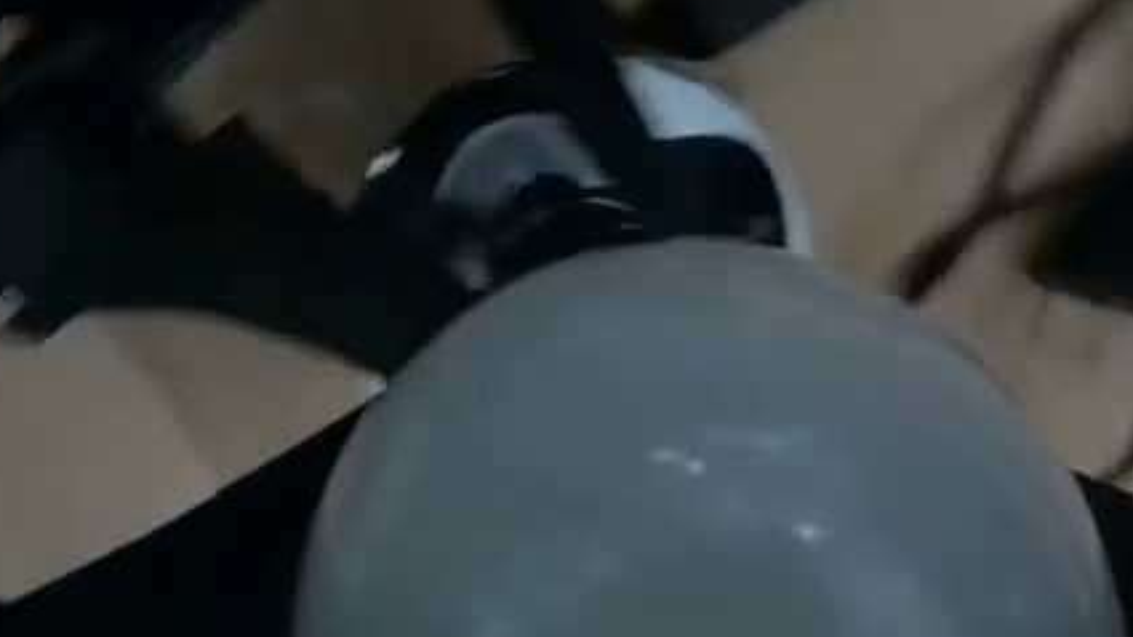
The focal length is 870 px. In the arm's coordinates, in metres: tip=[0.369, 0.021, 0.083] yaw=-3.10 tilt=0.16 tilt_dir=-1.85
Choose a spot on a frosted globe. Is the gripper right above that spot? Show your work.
Frosted globe: at (705, 505)
Where the gripper would land: (647, 416)
Offset right in the picture ≈ -0.003 m
Offset up in the picture ≈ 0.013 m (measured in the arm's xy plane; from this camera angle, the point appears below the landing spot)
Picture right, in the arm's axes = (cos(yaw), sin(yaw)) = (cos(-3.10), sin(-3.10)) = (-0.999, -0.042)
Picture up, in the arm's axes = (-sin(yaw), cos(yaw)) = (0.042, -0.999)
Move = offset right × picture right + offset up × picture up = -0.003 × (-0.999, -0.042) + 0.013 × (0.042, -0.999) = (0.004, -0.013) m
Goal = tip + move = (0.369, 0.021) + (0.004, -0.013) = (0.373, 0.008) m
Length of the move = √(0.004² + (-0.013)²) = 0.014 m
Lined up (within 0.02 m)? 0.014 < 0.02, so yes
